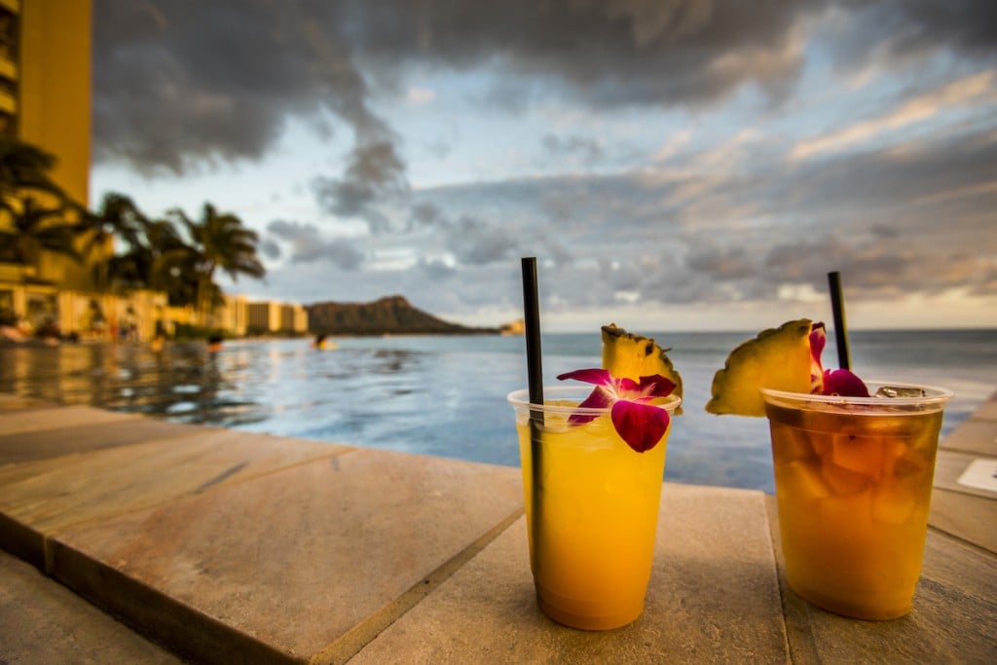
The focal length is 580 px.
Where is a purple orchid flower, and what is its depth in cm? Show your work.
Location: (626, 405)
Opposite edges: (562, 374), (667, 425)
Apparent size = sqrt((667 - 562)^2 + (425 - 374)^2) = 117 px
Real size ≈ 5.4 cm
Depth = focal length * real size / apparent size = 580 * 5.4 / 117 = 26.8 cm
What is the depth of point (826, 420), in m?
0.295
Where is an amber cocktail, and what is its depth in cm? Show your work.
Location: (856, 494)
Opposite edges: (852, 615), (869, 384)
Apparent size = sqrt((869 - 852)^2 + (615 - 384)^2) = 232 px
Real size ≈ 11.8 cm
Depth = focal length * real size / apparent size = 580 * 11.8 / 232 = 29.5 cm
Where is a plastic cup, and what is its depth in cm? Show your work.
Location: (586, 510)
Opposite edges: (569, 387), (607, 628)
Apparent size = sqrt((607 - 569)^2 + (628 - 387)^2) = 244 px
Real size ≈ 12.2 cm
Depth = focal length * real size / apparent size = 580 * 12.2 / 244 = 29.0 cm
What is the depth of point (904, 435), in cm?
28.9
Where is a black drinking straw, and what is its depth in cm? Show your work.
Location: (535, 387)
Opposite edges: (532, 256), (535, 568)
Apparent size = sqrt((535 - 532)^2 + (568 - 256)^2) = 312 px
Real size ≈ 16.0 cm
Depth = focal length * real size / apparent size = 580 * 16.0 / 312 = 29.7 cm
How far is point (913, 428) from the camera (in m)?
0.289
